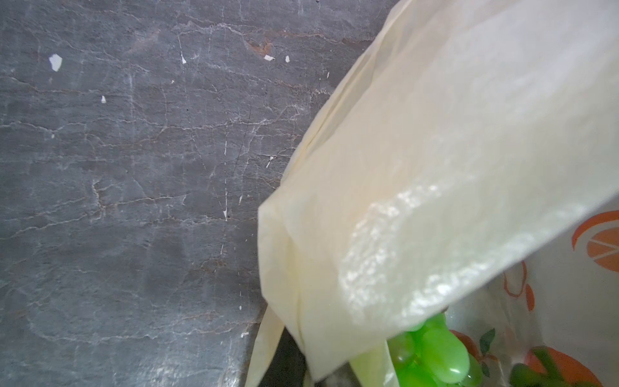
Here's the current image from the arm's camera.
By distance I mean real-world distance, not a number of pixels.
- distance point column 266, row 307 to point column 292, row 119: 12 cm
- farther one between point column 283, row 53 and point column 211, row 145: point column 283, row 53
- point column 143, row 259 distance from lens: 13 cm
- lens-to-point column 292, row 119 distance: 16 cm
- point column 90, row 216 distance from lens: 12 cm
